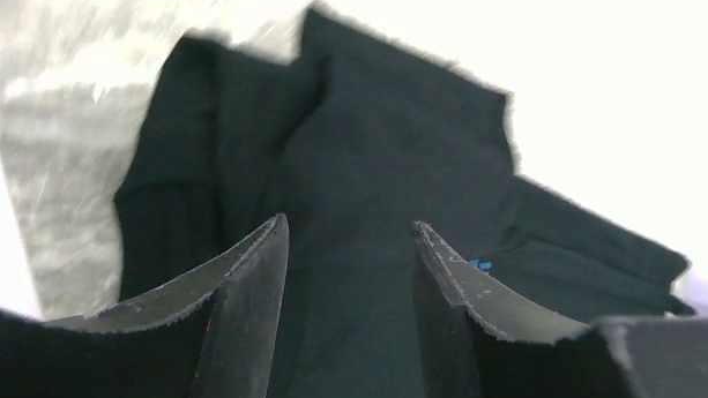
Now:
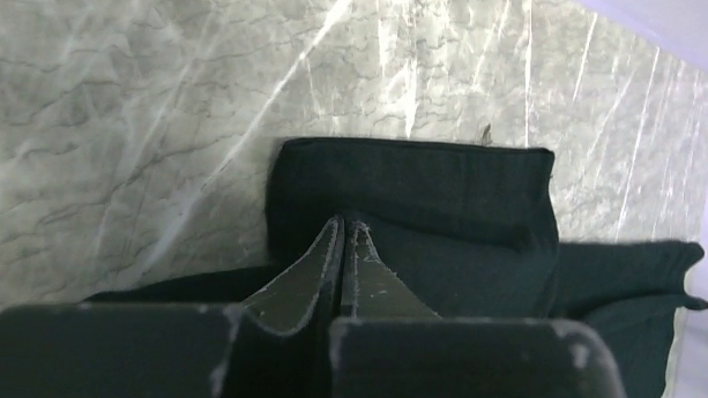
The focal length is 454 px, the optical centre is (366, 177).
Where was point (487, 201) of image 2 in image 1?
[456, 107]
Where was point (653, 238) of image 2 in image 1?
[630, 227]
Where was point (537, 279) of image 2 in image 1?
[499, 185]
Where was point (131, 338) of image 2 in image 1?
on the gripper
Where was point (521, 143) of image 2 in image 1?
[487, 80]
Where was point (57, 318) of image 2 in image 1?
on the gripper
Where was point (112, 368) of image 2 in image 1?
on the gripper
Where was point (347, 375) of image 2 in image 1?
on the gripper
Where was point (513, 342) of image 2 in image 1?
on the gripper
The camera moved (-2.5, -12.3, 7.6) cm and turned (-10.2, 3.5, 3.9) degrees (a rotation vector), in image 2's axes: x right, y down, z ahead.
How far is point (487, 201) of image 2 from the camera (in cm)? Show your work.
Same point in image 1: (456, 107)
Lens distortion: small
Without the rotation = (456, 107) rotated by (10.2, -3.5, -3.9) degrees = (423, 17)
Parallax in y = 17 - 201 = -184 px
Pixels from centre = 17 - 177 = -160 px
Depth = (focal length · move down - pixels from centre · move ahead) / parallax = (454 · (-12.3) - (-160) · 7.6) / (-184) = (-5584.2 - (-1216)) / (-184) = -4368.2 / (-184) = 23.7 cm
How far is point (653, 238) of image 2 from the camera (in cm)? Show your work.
Same point in image 1: (630, 227)
Lens distortion: small
Without the rotation = (630, 227) rotated by (10.2, -3.5, -3.9) degrees = (594, 129)
Parallax in y = 129 - 238 = -109 px
Pixels from centre = 129 - 177 = -48 px
Depth = (focal length · move down - pixels from centre · move ahead) / parallax = (454 · (-12.3) - (-48) · 7.6) / (-109) = (-5584.2 - (-364.8)) / (-109) = -5219.4 / (-109) = 47.9 cm
